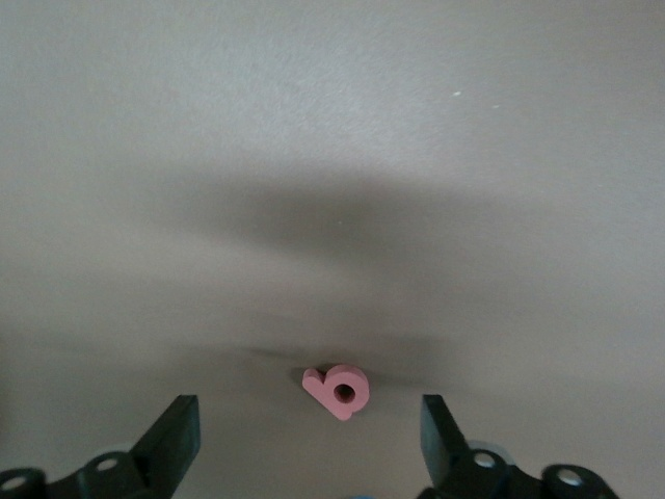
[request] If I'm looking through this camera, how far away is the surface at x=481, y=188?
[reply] About 18.8 cm
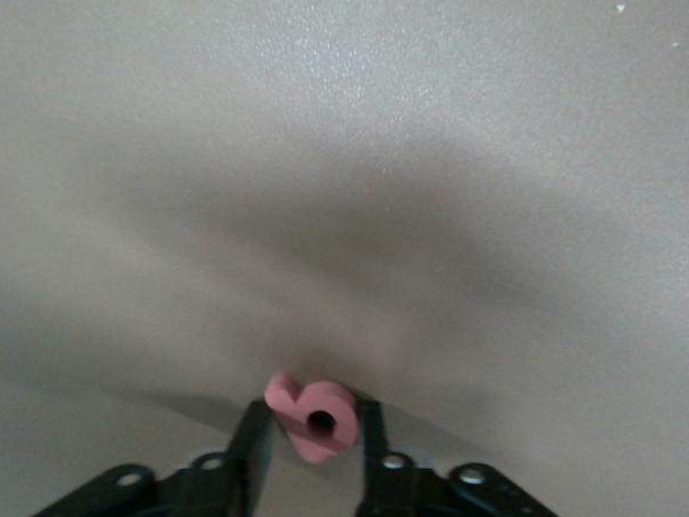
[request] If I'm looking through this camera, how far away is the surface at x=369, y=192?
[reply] About 13.8 cm
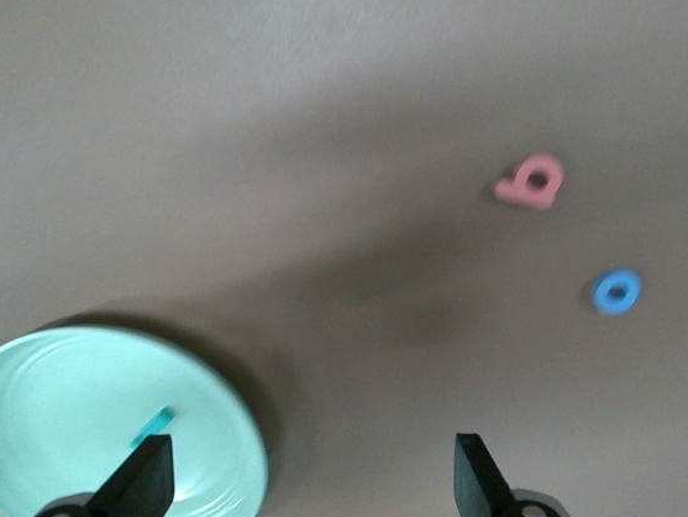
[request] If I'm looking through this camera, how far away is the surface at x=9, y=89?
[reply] About 24.6 cm
